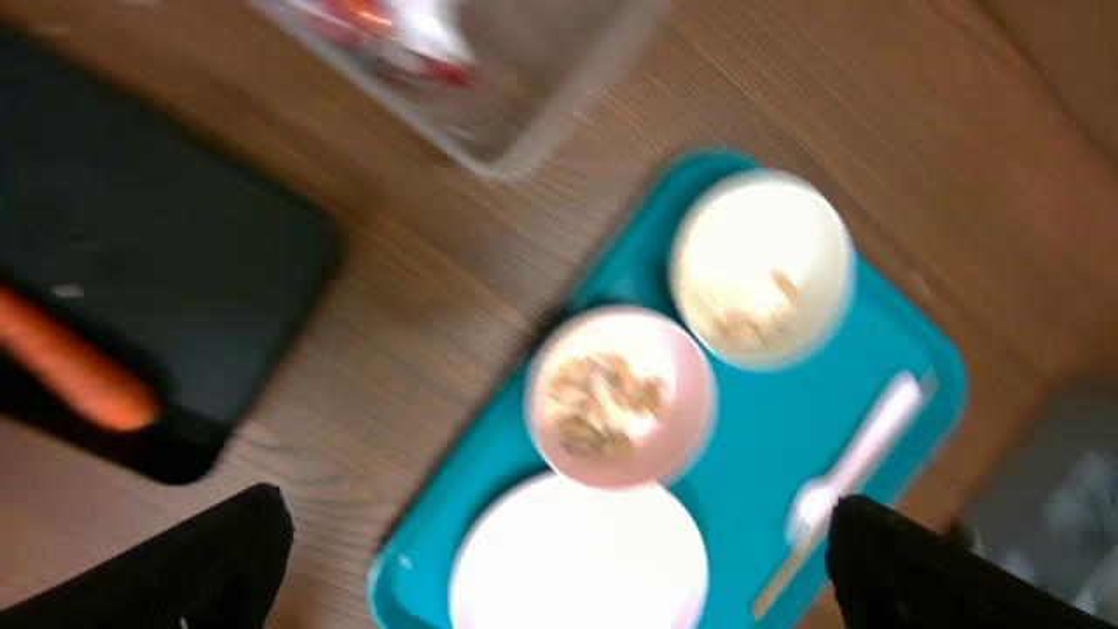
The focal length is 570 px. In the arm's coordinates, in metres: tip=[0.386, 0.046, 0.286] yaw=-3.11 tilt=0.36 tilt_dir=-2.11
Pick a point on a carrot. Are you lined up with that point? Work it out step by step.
Carrot: pixel (98, 390)
Spot straight below the gripper: (472, 299)
Gap right in the image ~ -0.217 m
Gap up in the image ~ -0.047 m
Image right, in the arm's axes = (cos(yaw), sin(yaw)) = (cos(-3.11), sin(-3.11)) = (-1.000, -0.032)
Image up, in the arm's axes = (-sin(yaw), cos(yaw)) = (0.032, -1.000)
Move = gap right * image right + gap up * image up = -0.217 * (-1.000, -0.032) + (-0.047) * (0.032, -1.000) = (0.215, 0.054) m
Target = tip + move = (0.386, 0.046) + (0.215, 0.054) = (0.601, 0.100) m
Distance to move = sqrt(0.215**2 + 0.054**2) = 0.222 m
Lined up (within 0.02 m)? 0.222 >= 0.02, so no
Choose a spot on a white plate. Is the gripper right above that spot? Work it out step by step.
White plate: pixel (580, 556)
Spot straight below the gripper: (472, 299)
Gap right in the image ~ 0.077 m
Gap up in the image ~ -0.193 m
Image right, in the arm's axes = (cos(yaw), sin(yaw)) = (cos(-3.11), sin(-3.11)) = (-1.000, -0.032)
Image up, in the arm's axes = (-sin(yaw), cos(yaw)) = (0.032, -1.000)
Move = gap right * image right + gap up * image up = 0.077 * (-1.000, -0.032) + (-0.193) * (0.032, -1.000) = (-0.083, 0.191) m
Target = tip + move = (0.386, 0.046) + (-0.083, 0.191) = (0.303, 0.237) m
Distance to move = sqrt((-0.083)**2 + 0.191**2) = 0.208 m
Lined up (within 0.02 m)? 0.208 >= 0.02, so no
